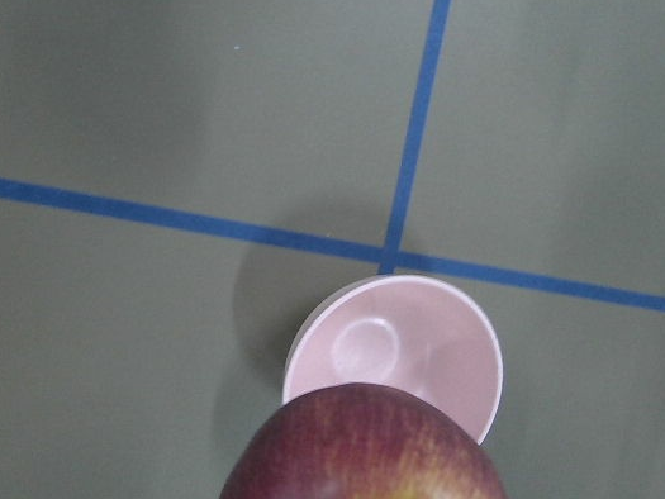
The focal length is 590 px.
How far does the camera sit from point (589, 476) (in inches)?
16.69

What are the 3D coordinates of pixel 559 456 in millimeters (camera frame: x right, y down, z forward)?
(157, 143, 414)

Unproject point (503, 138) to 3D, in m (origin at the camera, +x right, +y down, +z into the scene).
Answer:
(0.105, -0.068, 0.362)

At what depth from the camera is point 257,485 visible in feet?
0.46

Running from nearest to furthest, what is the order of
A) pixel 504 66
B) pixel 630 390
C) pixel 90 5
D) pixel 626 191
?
pixel 90 5 < pixel 504 66 < pixel 626 191 < pixel 630 390

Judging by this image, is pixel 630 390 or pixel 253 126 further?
pixel 630 390

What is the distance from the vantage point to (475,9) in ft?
1.13

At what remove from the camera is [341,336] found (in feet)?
1.16

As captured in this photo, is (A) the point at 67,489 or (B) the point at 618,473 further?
(B) the point at 618,473

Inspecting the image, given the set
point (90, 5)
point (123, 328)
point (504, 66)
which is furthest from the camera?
point (504, 66)

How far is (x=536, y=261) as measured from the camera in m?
0.38

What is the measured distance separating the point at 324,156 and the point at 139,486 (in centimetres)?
21.9

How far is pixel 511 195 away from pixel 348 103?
0.391 feet

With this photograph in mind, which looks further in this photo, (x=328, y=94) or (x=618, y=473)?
(x=618, y=473)

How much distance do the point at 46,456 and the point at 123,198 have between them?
5.91 inches

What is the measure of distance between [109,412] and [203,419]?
0.05 meters

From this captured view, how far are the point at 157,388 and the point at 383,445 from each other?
22.4cm

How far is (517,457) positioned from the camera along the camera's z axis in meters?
0.41

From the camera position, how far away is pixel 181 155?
0.31 meters

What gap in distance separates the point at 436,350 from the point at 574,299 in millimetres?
108

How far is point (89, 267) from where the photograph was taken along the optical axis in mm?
311

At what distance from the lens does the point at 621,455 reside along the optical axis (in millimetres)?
428

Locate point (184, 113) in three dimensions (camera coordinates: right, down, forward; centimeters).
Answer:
(-7.9, -7.3, 31.1)
